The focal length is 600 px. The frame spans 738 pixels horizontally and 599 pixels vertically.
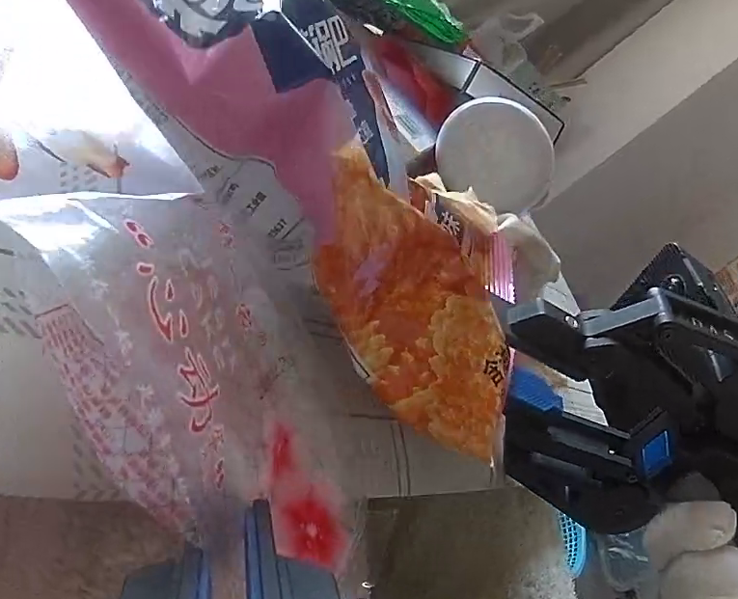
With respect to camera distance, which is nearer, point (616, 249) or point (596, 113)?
point (596, 113)

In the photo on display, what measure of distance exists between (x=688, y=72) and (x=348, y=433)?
1565mm

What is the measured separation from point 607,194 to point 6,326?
1.672m

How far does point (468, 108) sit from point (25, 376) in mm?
260

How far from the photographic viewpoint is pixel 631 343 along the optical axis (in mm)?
176

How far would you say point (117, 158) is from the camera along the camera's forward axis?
0.575 ft

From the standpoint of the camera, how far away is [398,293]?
0.170 metres

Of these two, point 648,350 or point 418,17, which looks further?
point 418,17

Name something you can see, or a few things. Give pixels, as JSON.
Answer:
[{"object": "clear bag", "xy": [171, 340]}]

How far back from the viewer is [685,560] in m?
0.169

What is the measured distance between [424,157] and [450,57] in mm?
99

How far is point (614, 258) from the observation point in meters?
1.836

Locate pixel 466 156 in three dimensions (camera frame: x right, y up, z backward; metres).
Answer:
(0.054, 0.076, -0.308)

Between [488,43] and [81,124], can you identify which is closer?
[81,124]

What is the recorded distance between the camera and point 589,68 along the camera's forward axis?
5.062ft

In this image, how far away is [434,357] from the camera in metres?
0.171

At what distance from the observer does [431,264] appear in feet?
0.556

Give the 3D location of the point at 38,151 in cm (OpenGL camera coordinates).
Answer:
(-9.4, 4.6, -15.1)
